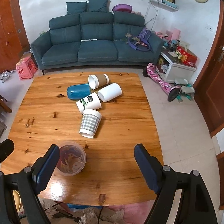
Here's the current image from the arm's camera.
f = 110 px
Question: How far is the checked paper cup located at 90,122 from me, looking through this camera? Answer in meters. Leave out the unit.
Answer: 0.372

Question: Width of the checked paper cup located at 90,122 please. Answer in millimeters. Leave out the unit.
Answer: 60

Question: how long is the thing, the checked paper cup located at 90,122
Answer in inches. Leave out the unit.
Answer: 4.0

